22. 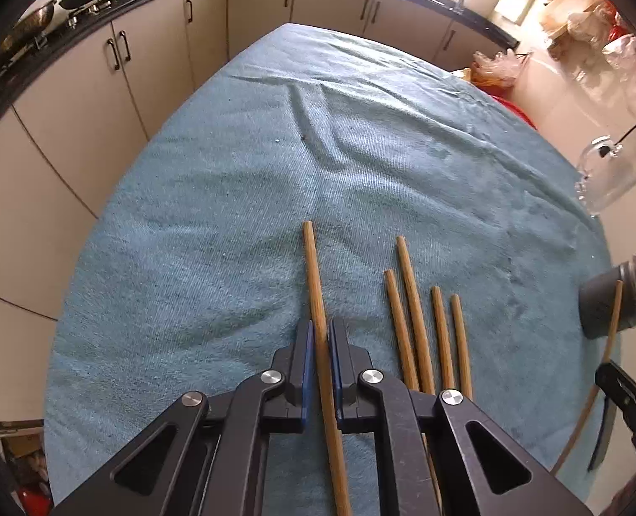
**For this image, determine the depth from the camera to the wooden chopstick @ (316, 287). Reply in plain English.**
Estimated at 0.134 m.

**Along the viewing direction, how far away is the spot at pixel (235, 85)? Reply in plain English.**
The spot at pixel (235, 85) sits about 0.193 m away.

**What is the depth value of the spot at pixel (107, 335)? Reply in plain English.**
Maybe 0.103 m.

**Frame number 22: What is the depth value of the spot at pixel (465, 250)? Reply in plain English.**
0.166 m from the camera.

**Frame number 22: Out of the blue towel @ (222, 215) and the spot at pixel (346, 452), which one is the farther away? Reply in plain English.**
The blue towel @ (222, 215) is more distant.

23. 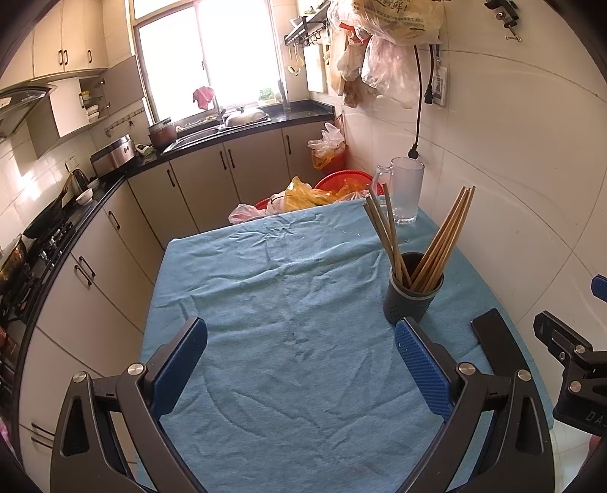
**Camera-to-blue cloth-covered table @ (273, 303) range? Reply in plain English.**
The blue cloth-covered table @ (273, 303) sits about 0.415 m away.

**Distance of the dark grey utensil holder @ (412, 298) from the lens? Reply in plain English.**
I'd say 0.289 m.

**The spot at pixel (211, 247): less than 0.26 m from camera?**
no

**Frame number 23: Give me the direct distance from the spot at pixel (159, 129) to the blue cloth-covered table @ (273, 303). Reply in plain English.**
That's roughly 1.688 m.

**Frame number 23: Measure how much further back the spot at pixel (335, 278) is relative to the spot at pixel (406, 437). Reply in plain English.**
by 0.226 m

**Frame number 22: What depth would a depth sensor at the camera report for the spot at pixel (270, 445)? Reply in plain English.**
About 0.102 m.

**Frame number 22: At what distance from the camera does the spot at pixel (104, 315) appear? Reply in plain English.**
I'd say 0.106 m.

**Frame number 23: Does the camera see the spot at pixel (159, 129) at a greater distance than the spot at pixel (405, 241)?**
yes

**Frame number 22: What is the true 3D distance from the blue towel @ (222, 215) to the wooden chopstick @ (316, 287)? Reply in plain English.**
0.069 m

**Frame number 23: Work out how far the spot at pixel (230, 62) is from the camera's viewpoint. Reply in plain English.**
1.329 m from the camera.

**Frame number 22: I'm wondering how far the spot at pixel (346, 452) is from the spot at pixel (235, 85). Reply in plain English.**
Best guess: 0.293 m.

